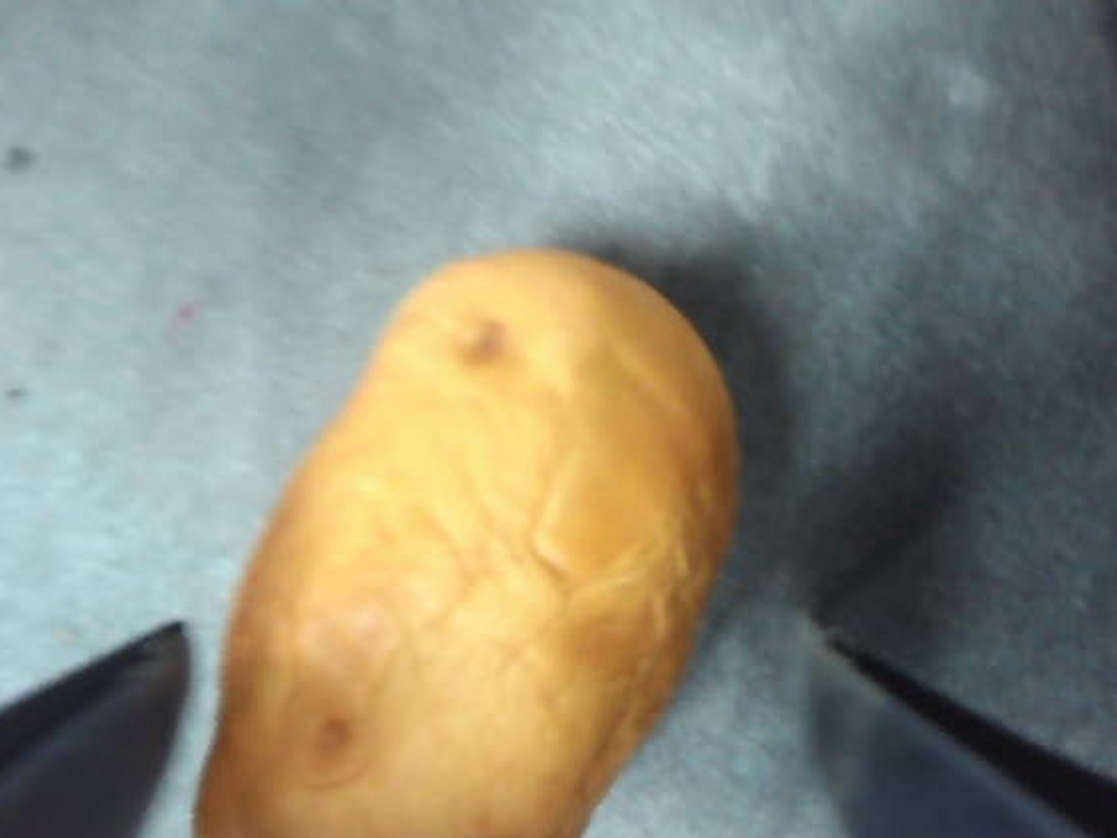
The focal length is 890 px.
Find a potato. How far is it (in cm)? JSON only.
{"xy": [484, 569], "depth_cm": 9.6}
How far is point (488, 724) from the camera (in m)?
0.096
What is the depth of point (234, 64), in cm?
15.5
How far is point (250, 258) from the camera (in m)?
0.155
